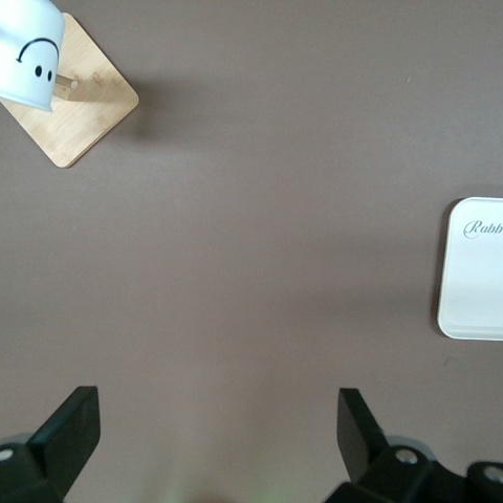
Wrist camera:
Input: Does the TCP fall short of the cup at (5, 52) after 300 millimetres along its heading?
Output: No
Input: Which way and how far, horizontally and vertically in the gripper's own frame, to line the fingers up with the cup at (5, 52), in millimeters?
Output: left 180, then up 209
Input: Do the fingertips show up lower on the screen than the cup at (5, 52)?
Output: Yes
